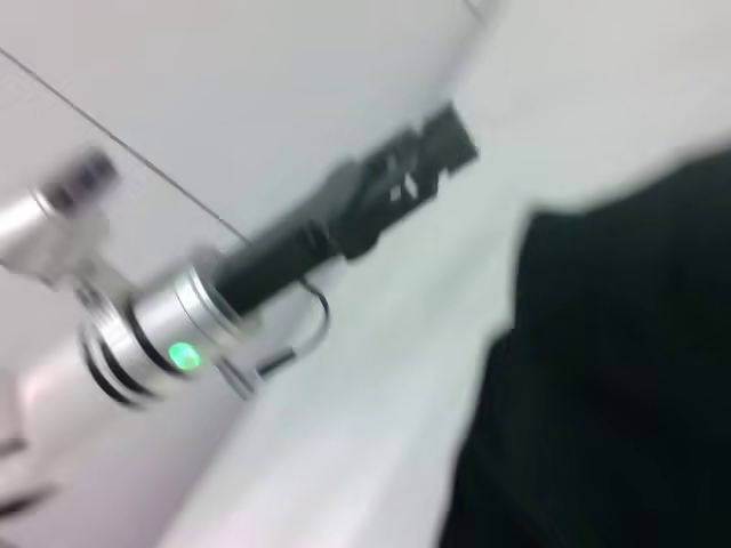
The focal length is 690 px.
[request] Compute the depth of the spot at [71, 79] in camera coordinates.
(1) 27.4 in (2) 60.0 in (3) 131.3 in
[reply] 1
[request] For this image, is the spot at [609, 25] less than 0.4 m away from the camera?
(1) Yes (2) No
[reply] 2
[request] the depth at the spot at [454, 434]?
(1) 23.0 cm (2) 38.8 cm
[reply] 2
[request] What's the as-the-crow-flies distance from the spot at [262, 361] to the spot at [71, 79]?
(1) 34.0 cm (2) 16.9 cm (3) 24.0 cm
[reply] 1
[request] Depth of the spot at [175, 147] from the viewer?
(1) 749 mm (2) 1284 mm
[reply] 1
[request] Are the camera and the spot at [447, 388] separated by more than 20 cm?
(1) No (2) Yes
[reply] 2
